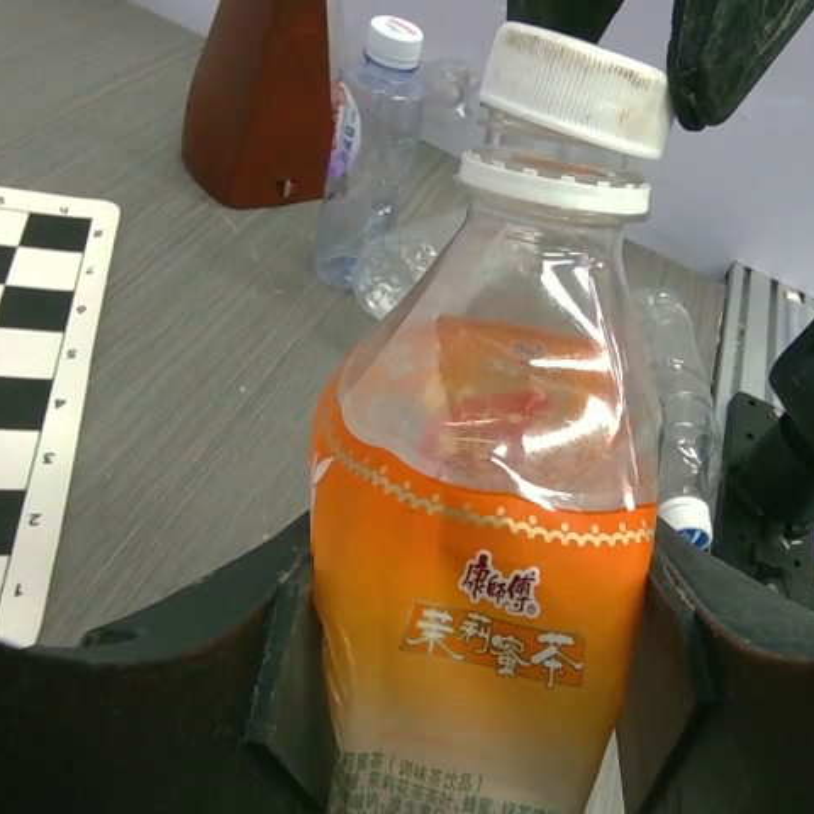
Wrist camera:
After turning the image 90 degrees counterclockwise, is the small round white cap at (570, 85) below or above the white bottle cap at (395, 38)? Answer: above
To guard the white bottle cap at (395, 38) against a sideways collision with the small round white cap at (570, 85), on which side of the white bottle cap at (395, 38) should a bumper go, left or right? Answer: right
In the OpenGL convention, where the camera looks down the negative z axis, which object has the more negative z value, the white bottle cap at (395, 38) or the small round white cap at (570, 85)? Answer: the white bottle cap
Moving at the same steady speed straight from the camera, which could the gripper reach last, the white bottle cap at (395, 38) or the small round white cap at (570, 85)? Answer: the white bottle cap
